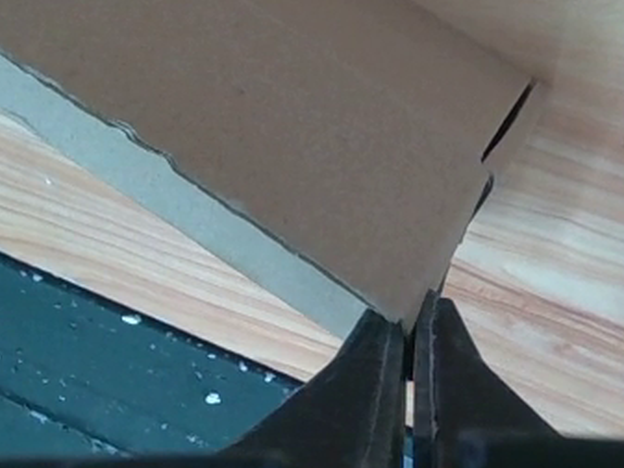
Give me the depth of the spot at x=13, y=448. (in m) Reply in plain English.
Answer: From the lens, the spot at x=13, y=448 is about 0.36 meters away.
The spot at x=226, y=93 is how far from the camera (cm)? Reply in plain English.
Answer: Seen from the camera, the spot at x=226, y=93 lies at a depth of 16 centimeters.
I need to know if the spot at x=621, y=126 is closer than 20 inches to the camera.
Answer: Yes.
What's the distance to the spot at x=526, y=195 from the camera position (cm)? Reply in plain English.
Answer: The range from the camera to the spot at x=526, y=195 is 24 centimeters.
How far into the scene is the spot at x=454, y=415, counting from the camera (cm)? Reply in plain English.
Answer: The camera is separated from the spot at x=454, y=415 by 9 centimeters.
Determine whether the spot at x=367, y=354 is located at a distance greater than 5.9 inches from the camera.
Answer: No.
